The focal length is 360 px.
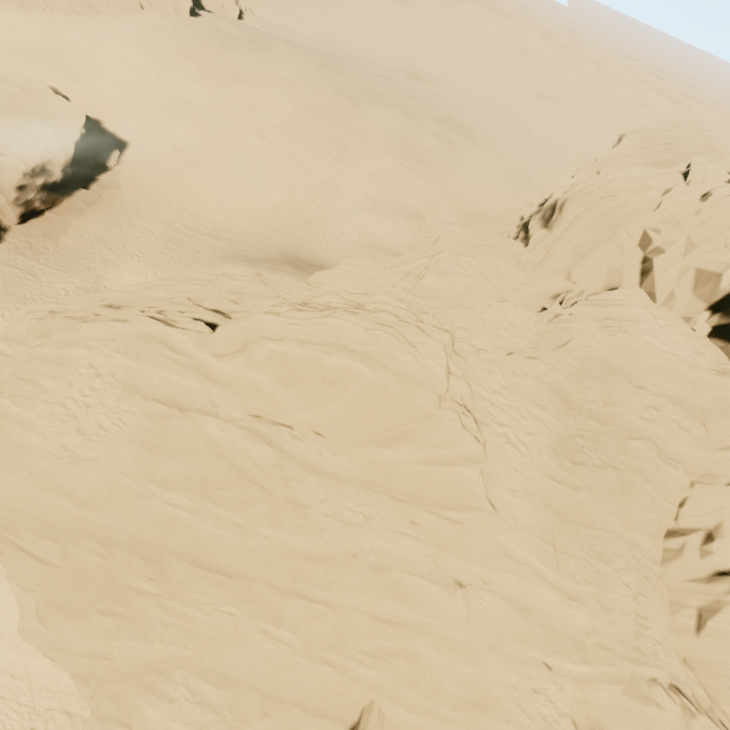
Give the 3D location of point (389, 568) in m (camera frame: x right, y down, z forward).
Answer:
(0.73, 6.10, 10.93)

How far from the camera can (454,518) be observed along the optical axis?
1147cm

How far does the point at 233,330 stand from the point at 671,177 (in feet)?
79.9

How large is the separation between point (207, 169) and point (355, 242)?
14.8 metres

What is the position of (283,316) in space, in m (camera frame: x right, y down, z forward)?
(-2.86, -1.70, 12.79)

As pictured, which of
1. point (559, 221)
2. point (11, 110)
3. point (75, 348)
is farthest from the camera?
point (11, 110)

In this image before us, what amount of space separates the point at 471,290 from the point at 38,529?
18.8 m

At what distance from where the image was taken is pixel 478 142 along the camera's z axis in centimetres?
5947

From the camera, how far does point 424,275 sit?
1906 cm

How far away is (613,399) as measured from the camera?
50.1ft

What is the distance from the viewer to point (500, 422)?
44.1ft

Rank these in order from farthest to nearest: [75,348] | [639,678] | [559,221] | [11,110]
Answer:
[11,110], [559,221], [75,348], [639,678]

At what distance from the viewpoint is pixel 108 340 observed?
13.8 metres

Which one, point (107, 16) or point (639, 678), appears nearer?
point (639, 678)

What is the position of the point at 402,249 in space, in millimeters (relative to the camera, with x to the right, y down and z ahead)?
(3751, -11716, 36938)

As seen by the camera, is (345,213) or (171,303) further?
(345,213)

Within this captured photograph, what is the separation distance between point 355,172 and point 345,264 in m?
22.4

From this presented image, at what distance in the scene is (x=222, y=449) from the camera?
500 inches

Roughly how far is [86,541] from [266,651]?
725 cm

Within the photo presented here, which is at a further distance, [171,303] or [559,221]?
[559,221]

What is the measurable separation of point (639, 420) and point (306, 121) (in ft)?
137

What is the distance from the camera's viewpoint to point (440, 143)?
169 ft

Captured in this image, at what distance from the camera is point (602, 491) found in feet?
45.1
